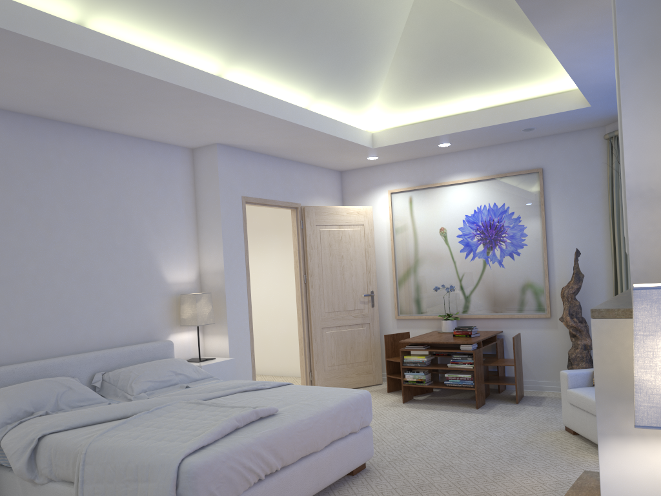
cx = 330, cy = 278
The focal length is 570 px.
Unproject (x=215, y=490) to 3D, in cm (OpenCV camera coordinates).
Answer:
(-51, 93, 252)

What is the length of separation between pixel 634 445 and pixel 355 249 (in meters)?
4.88

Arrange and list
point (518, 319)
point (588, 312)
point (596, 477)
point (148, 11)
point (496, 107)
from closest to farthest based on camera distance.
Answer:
point (596, 477) < point (148, 11) < point (496, 107) < point (588, 312) < point (518, 319)

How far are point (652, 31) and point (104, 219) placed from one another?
3890mm

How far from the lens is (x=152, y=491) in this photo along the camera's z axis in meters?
2.48

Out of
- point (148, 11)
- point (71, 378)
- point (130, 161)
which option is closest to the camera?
point (148, 11)

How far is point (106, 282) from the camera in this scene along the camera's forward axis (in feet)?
14.5

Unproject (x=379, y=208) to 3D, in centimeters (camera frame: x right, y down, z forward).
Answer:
(57, -80, 658)

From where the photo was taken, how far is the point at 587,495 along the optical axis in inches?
105

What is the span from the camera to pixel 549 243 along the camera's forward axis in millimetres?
5590

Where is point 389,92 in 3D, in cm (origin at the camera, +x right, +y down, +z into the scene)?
(55, -172, 529)

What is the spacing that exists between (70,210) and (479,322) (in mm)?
4027

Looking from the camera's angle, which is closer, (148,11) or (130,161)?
(148,11)

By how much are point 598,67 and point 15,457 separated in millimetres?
4139

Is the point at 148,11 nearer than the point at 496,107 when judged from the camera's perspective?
Yes

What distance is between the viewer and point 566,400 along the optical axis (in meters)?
4.23

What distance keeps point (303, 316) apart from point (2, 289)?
301cm

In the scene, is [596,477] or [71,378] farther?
[71,378]

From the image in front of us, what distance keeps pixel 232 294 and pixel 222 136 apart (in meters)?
1.38

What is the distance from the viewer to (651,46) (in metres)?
1.57

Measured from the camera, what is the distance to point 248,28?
377 cm

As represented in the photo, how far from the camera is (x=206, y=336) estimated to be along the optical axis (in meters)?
5.23

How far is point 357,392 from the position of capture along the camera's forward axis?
3.68 metres
